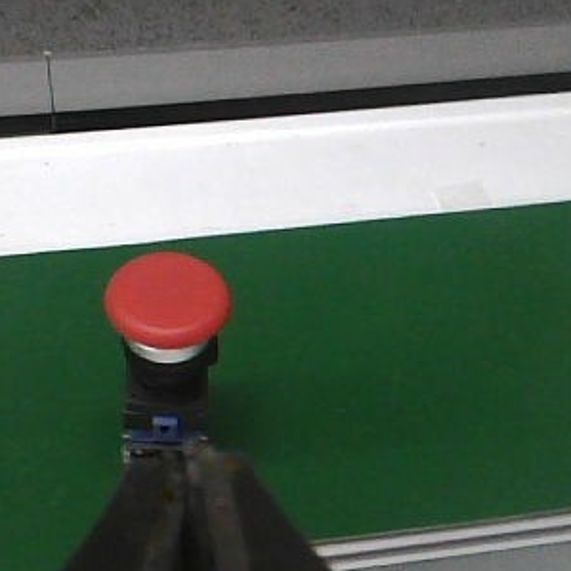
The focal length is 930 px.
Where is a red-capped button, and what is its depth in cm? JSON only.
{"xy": [167, 298], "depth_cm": 27.6}
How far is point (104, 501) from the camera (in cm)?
32.1
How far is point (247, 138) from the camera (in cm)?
55.8
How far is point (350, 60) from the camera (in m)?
0.555
